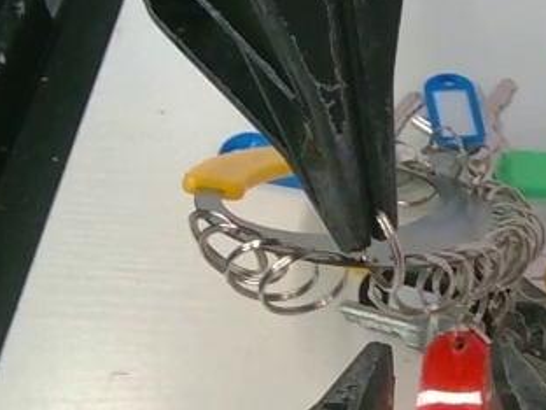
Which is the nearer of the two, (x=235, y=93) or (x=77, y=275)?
(x=235, y=93)

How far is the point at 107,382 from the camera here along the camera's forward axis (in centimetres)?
26.1

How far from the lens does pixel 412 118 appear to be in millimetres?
303

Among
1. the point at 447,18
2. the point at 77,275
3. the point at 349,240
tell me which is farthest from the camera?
the point at 447,18

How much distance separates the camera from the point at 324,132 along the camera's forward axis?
0.530 ft

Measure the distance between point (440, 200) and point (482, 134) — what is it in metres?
0.034

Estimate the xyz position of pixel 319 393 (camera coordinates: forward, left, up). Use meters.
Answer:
(0.248, -0.015, -0.062)

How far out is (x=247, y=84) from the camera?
0.187 m

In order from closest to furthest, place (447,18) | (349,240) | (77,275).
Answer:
(349,240) → (77,275) → (447,18)

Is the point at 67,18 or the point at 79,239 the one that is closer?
the point at 79,239

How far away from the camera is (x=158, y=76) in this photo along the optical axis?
0.349 m

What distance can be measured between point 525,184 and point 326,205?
0.138 metres

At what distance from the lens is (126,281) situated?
286mm

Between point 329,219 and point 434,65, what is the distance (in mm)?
180

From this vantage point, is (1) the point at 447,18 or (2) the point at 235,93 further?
(1) the point at 447,18

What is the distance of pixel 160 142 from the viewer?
32.6 cm

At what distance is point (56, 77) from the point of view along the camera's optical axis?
0.376m

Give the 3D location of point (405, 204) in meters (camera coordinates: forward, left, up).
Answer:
(0.280, -0.050, 0.001)

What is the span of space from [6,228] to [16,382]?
78 millimetres

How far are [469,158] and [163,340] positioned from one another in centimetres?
12.6

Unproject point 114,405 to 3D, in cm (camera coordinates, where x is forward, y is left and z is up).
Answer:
(25.6, 5.0, -6.5)

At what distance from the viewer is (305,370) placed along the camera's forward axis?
253mm

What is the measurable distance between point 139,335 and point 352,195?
12.8 cm
